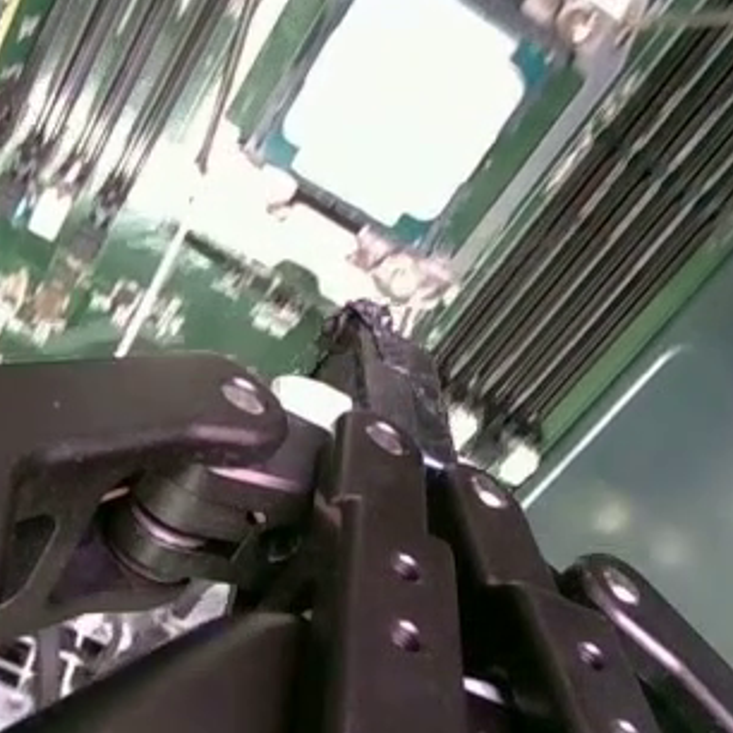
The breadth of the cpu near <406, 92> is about 4 centimeters.
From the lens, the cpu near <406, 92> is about 21 centimeters away.
